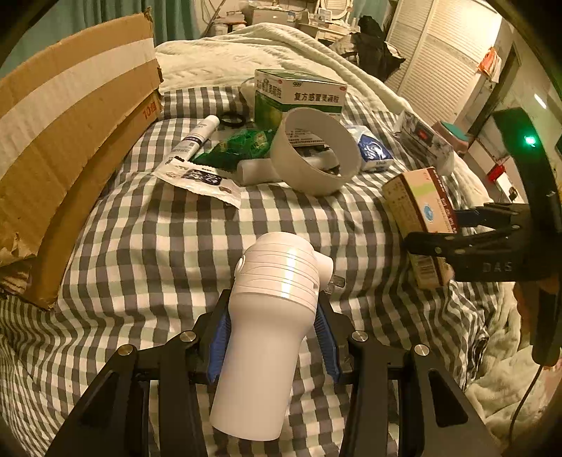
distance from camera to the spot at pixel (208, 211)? 5.6 inches
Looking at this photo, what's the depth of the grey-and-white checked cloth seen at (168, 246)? 5.1 inches
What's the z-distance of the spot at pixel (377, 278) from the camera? 6.7 inches
